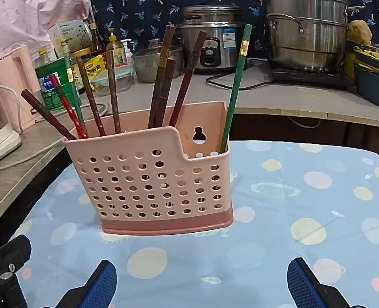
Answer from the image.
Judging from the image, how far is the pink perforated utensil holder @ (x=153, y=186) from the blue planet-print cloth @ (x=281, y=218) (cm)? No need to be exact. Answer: about 17 centimetres
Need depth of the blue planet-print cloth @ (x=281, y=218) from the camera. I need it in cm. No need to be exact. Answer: about 30 centimetres
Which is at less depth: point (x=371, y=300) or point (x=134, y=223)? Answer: point (x=371, y=300)
